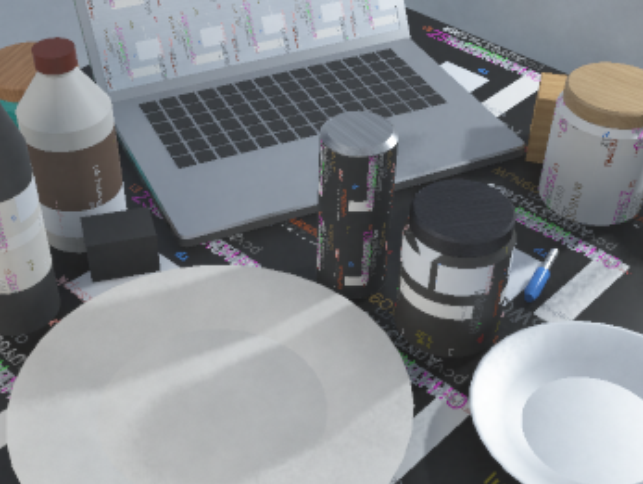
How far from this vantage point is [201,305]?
2.331ft

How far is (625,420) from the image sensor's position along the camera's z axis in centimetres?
64.3

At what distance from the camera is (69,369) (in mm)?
656

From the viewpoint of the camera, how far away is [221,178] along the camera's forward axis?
2.718 ft

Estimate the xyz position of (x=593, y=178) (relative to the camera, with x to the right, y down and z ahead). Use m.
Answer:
(0.211, -0.048, 0.774)

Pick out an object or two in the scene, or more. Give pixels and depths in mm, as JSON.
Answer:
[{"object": "can", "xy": [354, 203], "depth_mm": 673}, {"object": "plate", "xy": [210, 418], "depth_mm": 635}, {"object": "laptop", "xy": [254, 28], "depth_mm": 964}, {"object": "jar", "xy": [454, 267], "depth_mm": 630}]

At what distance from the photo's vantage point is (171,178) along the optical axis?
82.7cm

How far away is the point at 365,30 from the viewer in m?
1.007

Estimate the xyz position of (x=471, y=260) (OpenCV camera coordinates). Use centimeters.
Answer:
(9.6, 1.2, 63.1)

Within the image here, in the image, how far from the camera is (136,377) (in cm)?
66.2

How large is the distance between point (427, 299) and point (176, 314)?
0.595ft

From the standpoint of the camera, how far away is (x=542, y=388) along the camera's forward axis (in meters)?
0.663
